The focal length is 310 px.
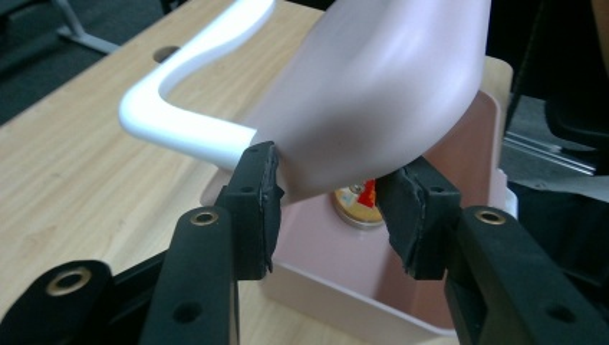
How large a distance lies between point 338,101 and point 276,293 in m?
0.215

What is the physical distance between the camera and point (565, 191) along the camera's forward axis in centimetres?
35.2

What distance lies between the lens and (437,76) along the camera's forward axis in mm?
82

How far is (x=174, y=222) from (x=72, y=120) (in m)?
0.227

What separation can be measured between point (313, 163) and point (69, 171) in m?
0.389

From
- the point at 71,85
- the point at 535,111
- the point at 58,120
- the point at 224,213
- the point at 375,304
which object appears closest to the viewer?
the point at 224,213

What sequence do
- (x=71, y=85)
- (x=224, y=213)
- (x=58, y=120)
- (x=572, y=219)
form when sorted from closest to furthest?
(x=224, y=213), (x=572, y=219), (x=58, y=120), (x=71, y=85)

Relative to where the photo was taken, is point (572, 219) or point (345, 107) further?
point (572, 219)

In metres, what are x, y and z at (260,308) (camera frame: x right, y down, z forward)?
(-0.041, 0.125, 0.287)

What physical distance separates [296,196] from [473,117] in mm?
241

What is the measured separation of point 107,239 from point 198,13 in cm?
44.9

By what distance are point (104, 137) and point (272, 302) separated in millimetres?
303

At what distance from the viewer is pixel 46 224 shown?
1.076ft

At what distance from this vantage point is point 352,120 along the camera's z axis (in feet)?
0.281

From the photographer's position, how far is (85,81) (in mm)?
463

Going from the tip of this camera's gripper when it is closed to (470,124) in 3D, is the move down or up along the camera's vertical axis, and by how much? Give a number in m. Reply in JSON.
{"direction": "up", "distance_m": 0.041}

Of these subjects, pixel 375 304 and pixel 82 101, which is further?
pixel 82 101

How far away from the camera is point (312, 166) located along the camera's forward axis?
10.1 cm

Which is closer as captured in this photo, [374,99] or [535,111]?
[374,99]

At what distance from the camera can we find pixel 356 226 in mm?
327

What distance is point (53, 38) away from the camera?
163.9 cm

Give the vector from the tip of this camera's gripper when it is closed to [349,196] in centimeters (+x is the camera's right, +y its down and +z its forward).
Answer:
(4.3, 2.9, 22.2)

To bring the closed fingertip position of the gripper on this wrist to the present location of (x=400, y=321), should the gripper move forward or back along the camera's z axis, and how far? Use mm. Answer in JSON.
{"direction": "forward", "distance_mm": 73}

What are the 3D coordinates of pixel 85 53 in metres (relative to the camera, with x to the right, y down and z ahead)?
(-1.115, -0.604, 1.571)

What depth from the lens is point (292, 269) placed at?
183 mm

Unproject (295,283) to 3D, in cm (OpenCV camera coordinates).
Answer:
(-0.6, 7.3, 20.6)

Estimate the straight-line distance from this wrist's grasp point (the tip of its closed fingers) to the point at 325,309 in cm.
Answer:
16.6
